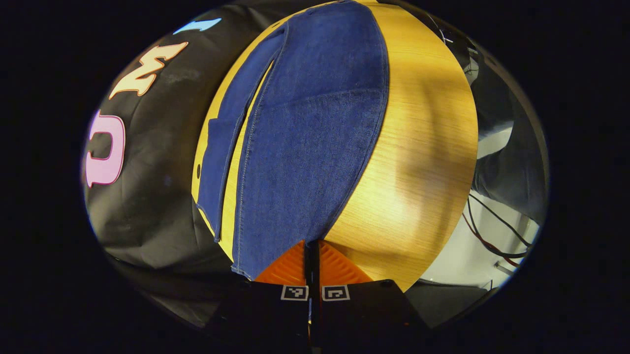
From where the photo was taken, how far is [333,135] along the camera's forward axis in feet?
0.44

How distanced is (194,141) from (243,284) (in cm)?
67.6

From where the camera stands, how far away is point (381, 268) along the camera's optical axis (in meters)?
0.10

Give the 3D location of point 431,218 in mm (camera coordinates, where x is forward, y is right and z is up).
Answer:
(86, 84, -31)

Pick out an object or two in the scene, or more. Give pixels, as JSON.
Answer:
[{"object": "black booth wall", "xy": [147, 196]}, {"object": "pale floor", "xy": [472, 265]}]

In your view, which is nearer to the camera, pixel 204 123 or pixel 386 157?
pixel 386 157

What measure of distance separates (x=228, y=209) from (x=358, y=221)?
0.25m

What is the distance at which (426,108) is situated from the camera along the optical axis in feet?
0.28

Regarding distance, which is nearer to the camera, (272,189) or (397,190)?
(397,190)

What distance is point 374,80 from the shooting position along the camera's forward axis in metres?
0.11

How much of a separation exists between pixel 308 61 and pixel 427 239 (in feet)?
0.86

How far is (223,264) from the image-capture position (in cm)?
57.9

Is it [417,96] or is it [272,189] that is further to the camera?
[272,189]

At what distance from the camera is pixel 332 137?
136 millimetres

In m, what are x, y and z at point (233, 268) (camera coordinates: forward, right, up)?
(0.237, -0.161, -0.201)

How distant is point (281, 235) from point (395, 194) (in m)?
0.14

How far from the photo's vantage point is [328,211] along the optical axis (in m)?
0.14

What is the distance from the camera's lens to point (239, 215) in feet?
0.77
